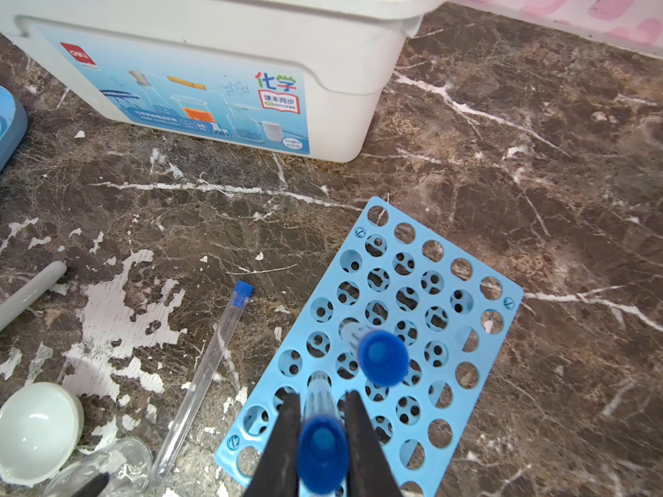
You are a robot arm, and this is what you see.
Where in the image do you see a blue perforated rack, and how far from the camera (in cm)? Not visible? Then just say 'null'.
(462, 310), 19.9 centimetres
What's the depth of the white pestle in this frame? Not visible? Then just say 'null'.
It's about 22.5 centimetres away.
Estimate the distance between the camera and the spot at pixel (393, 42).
Looks like 14.6 centimetres.
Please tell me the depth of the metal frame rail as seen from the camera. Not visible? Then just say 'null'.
null
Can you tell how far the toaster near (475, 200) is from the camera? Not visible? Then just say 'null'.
null
